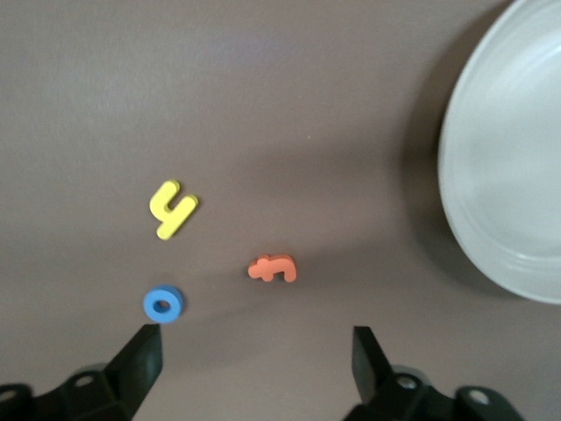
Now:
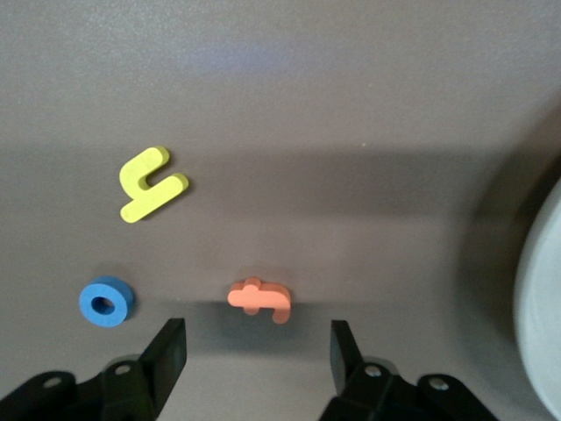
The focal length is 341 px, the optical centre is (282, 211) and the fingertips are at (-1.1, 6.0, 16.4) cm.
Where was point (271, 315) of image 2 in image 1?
[283, 276]
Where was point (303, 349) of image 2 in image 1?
[315, 294]
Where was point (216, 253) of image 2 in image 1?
[231, 244]
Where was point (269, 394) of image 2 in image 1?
[300, 338]
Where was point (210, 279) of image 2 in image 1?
[233, 264]
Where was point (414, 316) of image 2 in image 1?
[388, 250]
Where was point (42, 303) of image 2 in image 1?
[117, 318]
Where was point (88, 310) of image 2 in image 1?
[151, 312]
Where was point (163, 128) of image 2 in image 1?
[170, 167]
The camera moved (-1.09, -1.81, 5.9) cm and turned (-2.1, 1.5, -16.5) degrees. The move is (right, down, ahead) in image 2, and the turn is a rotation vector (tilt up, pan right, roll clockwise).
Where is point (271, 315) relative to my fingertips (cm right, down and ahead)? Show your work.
In image 1: (283, 276)
Lens distortion: small
With the camera's turn undone = (283, 276) rotated by (2.1, -1.5, 16.5) degrees = (258, 260)
Shift in y = 260 − 315 = -55 px
Pixels from centre = 260 − 211 = 49 px
Depth = (focal length × move down − pixels from centre × move ahead) ÷ shift = (341 × (-1.81) − 49 × 5.9) ÷ (-55) = (-617.21 − 289.1) ÷ (-55) = -906.31 ÷ (-55) = 16.5 cm
Right of the camera = (x − centre x) × depth ÷ focal length = (271 − 282) × 16.5 ÷ 341 = -0.5 cm
Down from the camera = (y − centre y) × depth ÷ focal length = (315 − 211) × 16.5 ÷ 341 = 5.0 cm
From the fingertips = (right, down, depth) − fingertips = (-0.5, 5.0, 16.5) − (-1.1, 6.0, 16.4) = (0.6, -1.0, 0.1) cm
If I closed now, would that point be between the fingertips? yes
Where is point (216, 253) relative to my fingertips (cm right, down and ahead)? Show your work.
In image 1: (231, 244)
Lens distortion: small
With the camera's turn undone = (231, 244) rotated by (2.1, -1.5, 16.5) degrees = (217, 215)
Shift in y = 215 − 253 = -38 px
Pixels from centre = 215 − 211 = 4 px
Depth = (focal length × move down − pixels from centre × move ahead) ÷ shift = (341 × (-1.81) − 4 × 5.9) ÷ (-38) = (-617.21 − 23.6) ÷ (-38) = -640.81 ÷ (-38) = 16.9 cm
Right of the camera = (x − centre x) × depth ÷ focal length = (216 − 282) × 16.9 ÷ 341 = -3.3 cm
Down from the camera = (y − centre y) × depth ÷ focal length = (253 − 211) × 16.9 ÷ 341 = 2.1 cm
From the fingertips = (right, down, depth) − fingertips = (-3.3, 2.1, 16.9) − (-1.1, 6.0, 16.4) = (-2.2, -3.9, 0.5) cm
If I closed now, would that point be between the fingertips? no
